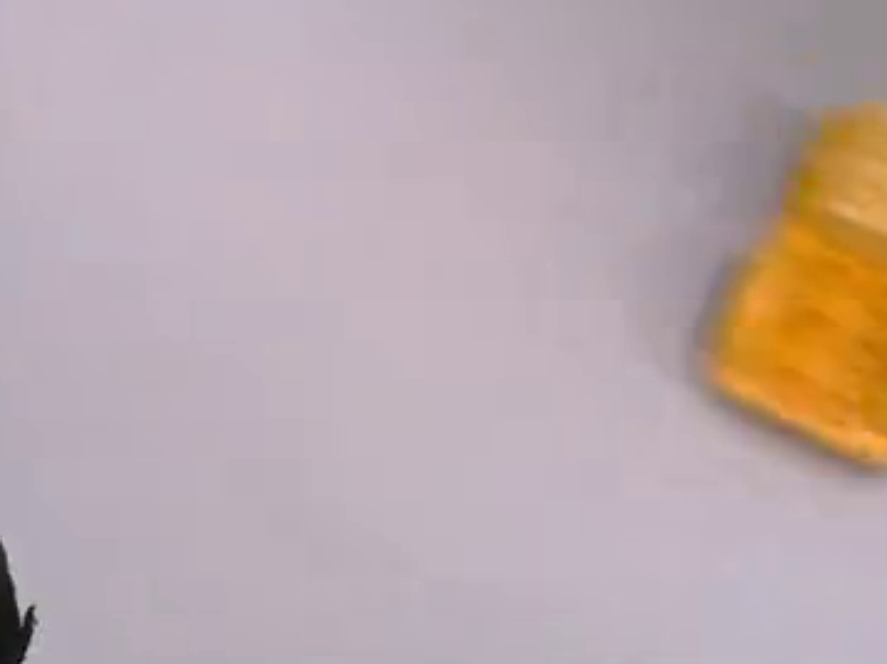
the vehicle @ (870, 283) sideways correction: Right by 10cm.
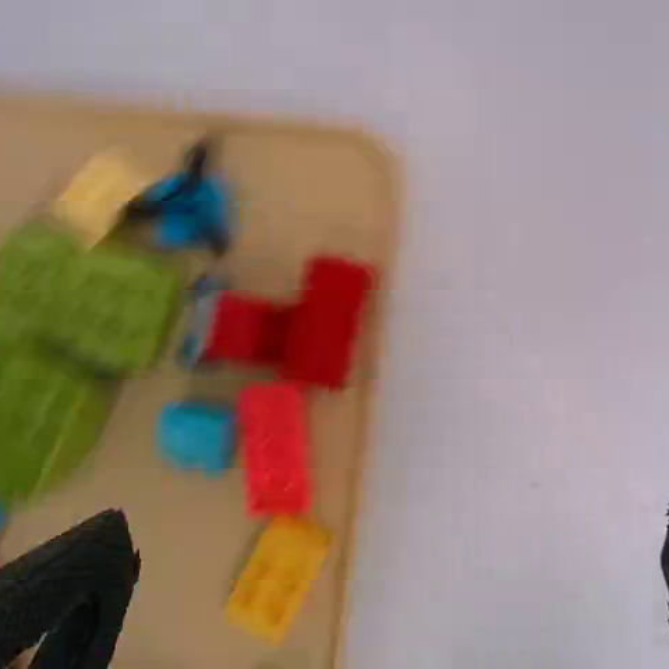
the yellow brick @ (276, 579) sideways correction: Left by 6cm.
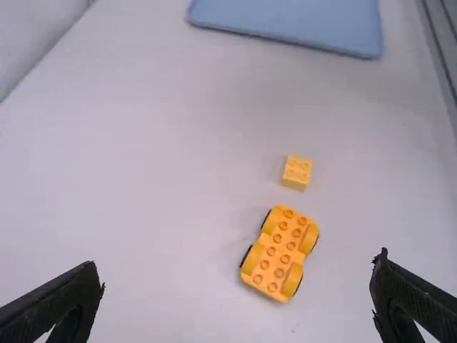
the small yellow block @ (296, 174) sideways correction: Right by 8cm.
